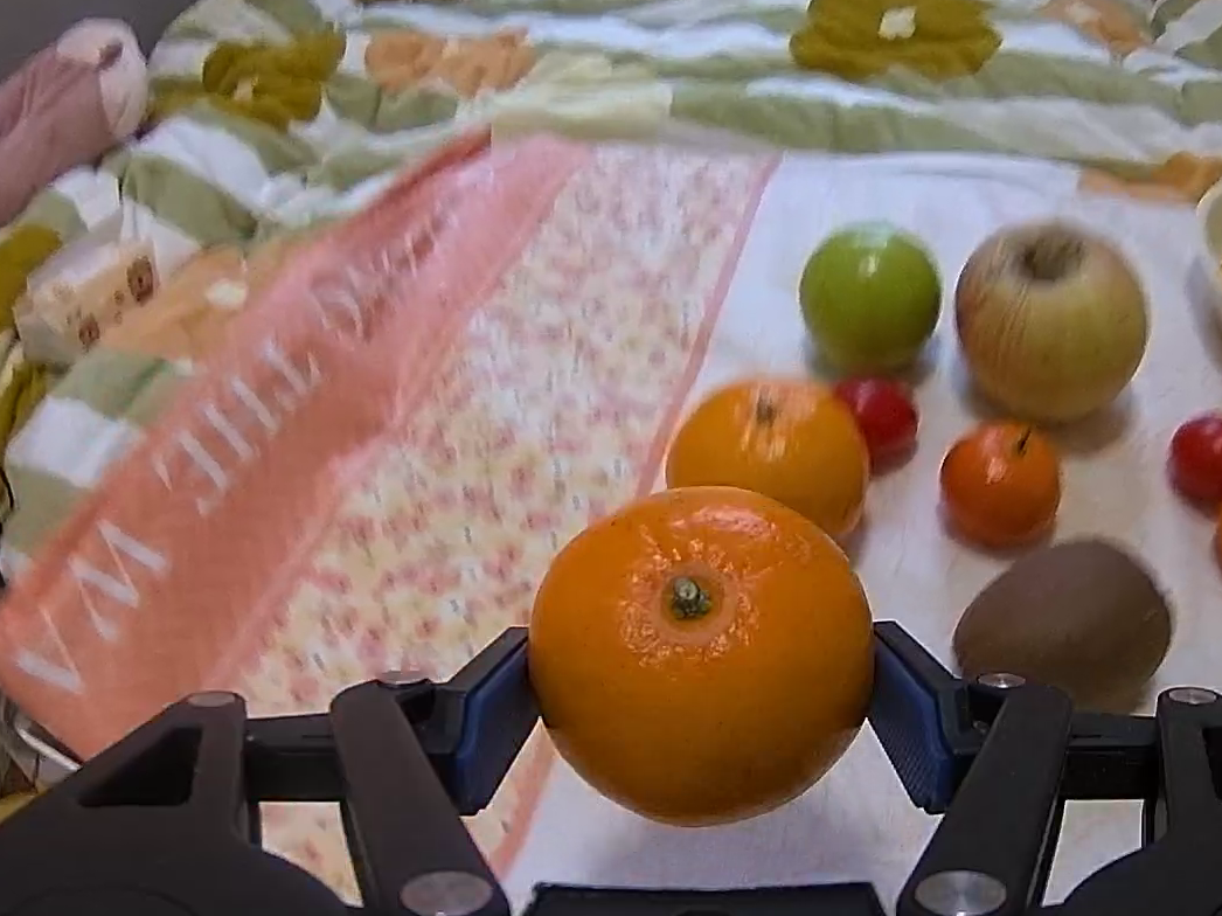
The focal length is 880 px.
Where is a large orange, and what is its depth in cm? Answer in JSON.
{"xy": [702, 636], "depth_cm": 12.6}
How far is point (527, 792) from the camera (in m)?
0.229
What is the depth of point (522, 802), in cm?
22.7
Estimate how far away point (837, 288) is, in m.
0.314
